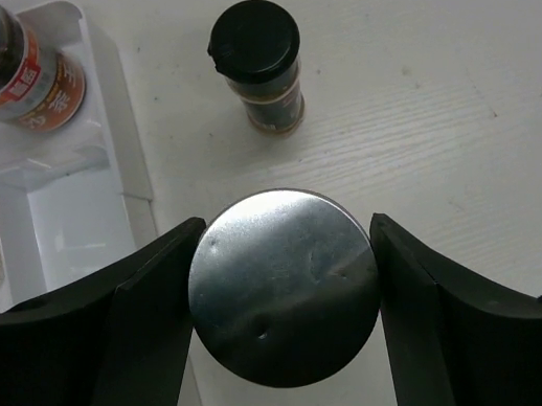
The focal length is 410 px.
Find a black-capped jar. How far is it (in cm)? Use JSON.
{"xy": [254, 42], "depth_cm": 18.3}
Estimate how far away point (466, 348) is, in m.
0.06
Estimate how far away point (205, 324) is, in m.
0.11
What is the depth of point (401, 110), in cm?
28.3
